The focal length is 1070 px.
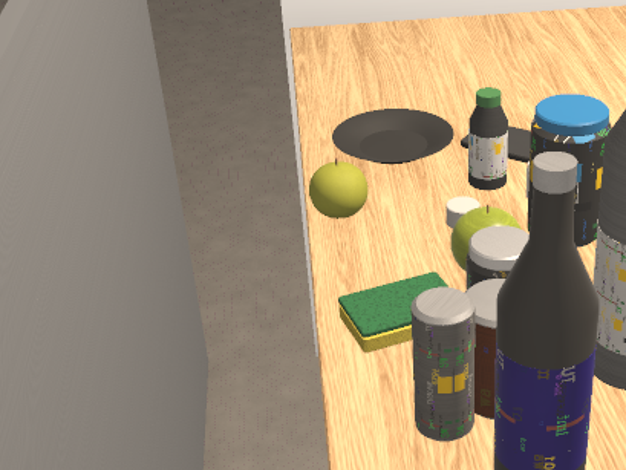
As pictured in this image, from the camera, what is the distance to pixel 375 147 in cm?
141.7

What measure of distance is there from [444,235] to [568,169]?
1.702ft

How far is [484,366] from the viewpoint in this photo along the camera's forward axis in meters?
0.912

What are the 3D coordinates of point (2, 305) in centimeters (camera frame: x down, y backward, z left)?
(5.3, -82.2, 22.9)

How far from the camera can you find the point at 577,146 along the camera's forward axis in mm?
1105

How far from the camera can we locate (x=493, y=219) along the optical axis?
3.626ft

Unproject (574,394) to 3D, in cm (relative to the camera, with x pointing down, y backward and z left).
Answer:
(11.9, -77.9, -19.5)

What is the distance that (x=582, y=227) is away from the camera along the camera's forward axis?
1157 millimetres

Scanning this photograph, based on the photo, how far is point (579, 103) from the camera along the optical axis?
3.740ft

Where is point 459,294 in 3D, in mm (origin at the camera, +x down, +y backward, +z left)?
(50, -882, -122)

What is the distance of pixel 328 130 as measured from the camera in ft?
4.854

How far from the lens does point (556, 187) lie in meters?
0.711

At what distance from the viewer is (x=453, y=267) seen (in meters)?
1.163
